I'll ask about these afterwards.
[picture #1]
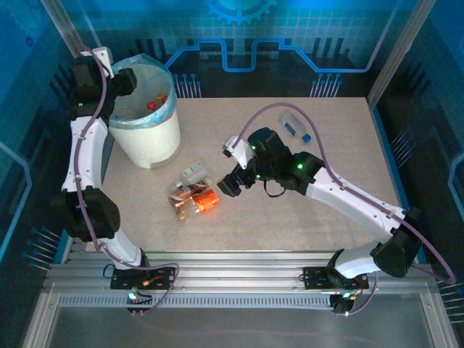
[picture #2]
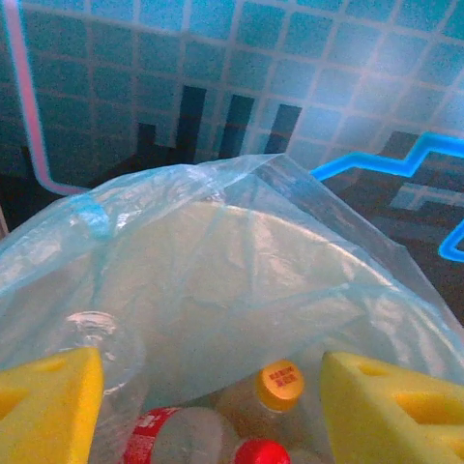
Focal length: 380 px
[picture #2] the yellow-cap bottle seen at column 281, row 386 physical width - 3.4 centimeters
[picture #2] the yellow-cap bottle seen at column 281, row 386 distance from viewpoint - 24.7 centimeters
